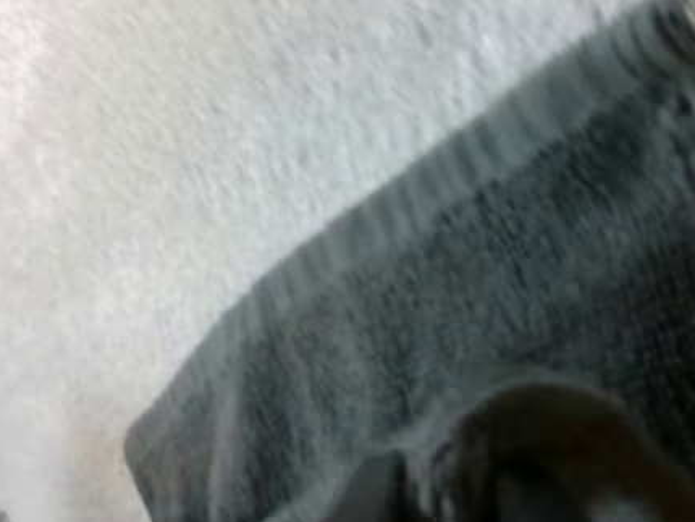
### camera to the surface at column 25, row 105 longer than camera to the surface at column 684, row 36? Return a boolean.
true

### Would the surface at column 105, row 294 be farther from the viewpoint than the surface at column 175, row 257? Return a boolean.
true

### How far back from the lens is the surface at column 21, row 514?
around 49.9 centimetres

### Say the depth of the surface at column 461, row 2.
around 17.5 centimetres

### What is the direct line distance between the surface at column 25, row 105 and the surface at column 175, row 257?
around 12.9 centimetres

